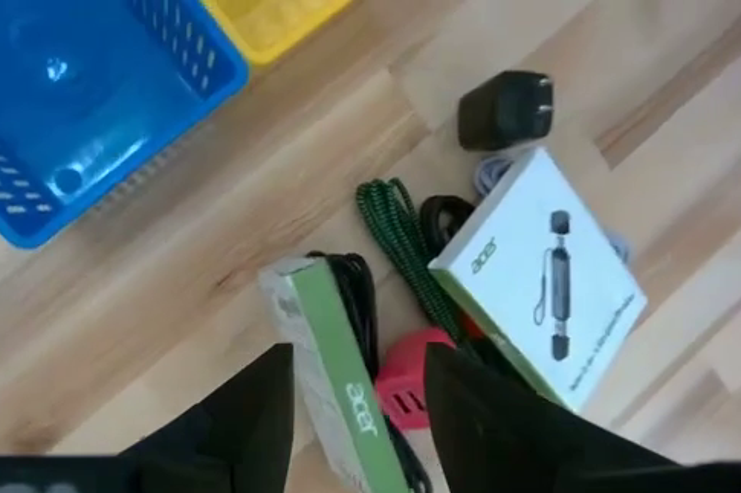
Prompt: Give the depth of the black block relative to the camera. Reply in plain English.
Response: The z-distance from the camera to the black block is 24.2 centimeters.

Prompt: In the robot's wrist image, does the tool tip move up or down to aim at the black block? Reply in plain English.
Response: In the camera picture, the jaws need to travel toward the black block by going up.

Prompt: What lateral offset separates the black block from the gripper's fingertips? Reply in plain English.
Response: The left-right offset of the black block with respect to the end effector is 8.1 centimeters to the right.

